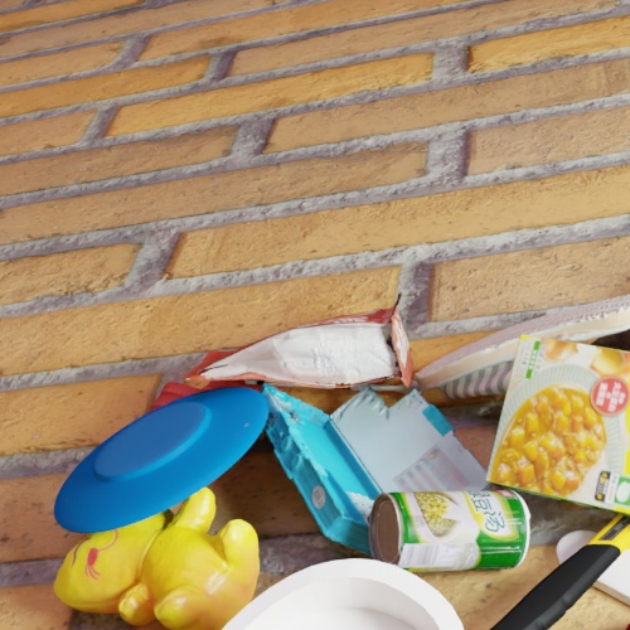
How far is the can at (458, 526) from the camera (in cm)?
95.8
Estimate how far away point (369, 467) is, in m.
1.04
